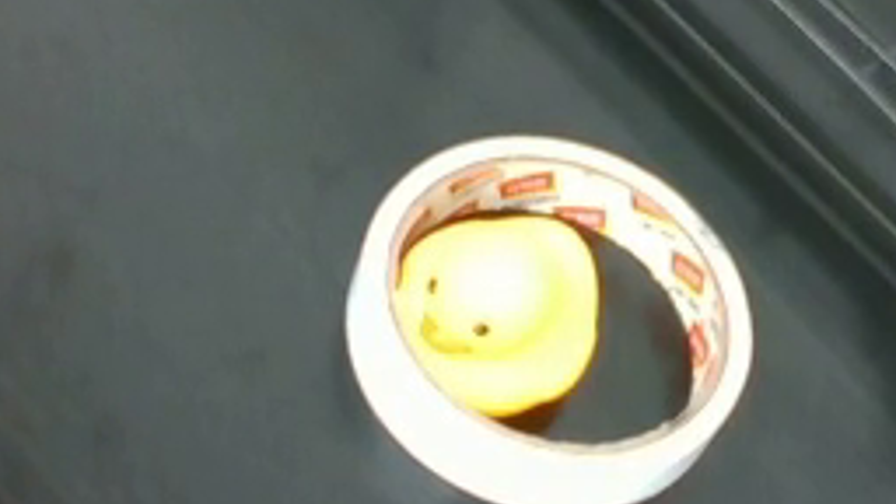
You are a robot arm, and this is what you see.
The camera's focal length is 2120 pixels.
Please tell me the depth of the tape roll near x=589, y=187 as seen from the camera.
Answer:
It's roughly 51.0 cm from the lens.
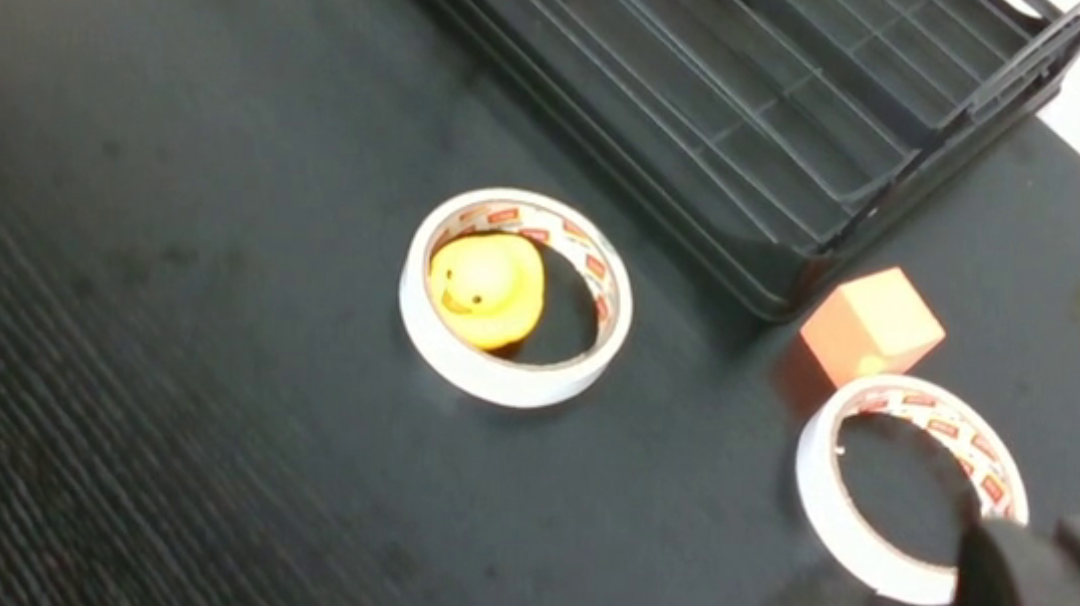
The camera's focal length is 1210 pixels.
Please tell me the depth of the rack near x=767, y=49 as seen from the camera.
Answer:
It's roughly 61.5 cm from the lens.
